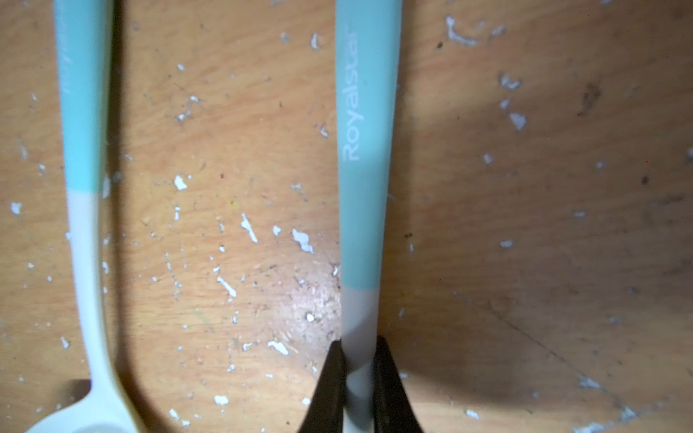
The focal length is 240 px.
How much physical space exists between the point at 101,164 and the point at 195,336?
86 mm

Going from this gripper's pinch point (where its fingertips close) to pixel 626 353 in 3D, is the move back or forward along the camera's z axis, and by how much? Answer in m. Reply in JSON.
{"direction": "back", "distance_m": 0.017}

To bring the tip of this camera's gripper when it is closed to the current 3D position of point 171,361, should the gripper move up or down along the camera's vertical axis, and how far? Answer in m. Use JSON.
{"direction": "down", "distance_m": 0.022}

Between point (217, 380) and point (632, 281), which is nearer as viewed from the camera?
point (632, 281)

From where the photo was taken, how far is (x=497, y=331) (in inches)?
3.38

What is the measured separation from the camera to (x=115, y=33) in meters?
0.10

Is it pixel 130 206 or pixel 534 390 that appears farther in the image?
pixel 130 206

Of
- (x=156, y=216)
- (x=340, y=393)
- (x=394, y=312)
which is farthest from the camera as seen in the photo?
(x=156, y=216)

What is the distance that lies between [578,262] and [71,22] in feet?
0.64

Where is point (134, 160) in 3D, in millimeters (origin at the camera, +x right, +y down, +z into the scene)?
(-100, -23, 112)

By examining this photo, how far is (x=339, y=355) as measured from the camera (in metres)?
0.09

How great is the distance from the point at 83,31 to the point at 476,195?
0.511 ft

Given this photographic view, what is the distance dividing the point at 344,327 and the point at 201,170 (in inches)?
3.35

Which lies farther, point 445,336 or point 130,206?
point 130,206

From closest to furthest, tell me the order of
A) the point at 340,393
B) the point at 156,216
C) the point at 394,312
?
1. the point at 340,393
2. the point at 394,312
3. the point at 156,216

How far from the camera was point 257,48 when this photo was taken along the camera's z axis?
0.09m

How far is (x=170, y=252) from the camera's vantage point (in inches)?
4.59

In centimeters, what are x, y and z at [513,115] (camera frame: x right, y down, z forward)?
(5.0, -2.8, 7.4)

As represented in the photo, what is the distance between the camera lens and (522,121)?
0.242 ft

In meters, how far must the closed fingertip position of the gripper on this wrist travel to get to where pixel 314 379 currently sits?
0.03

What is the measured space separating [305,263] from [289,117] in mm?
54

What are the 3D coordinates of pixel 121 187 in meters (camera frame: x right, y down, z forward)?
(-0.111, -0.012, 0.117)

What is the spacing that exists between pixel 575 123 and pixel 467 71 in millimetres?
34

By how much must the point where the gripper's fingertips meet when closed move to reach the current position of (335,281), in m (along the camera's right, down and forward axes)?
(-0.007, -0.025, 0.003)

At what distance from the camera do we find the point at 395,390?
0.224 ft

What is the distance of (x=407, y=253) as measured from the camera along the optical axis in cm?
8.9

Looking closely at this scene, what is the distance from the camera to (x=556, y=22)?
68 mm
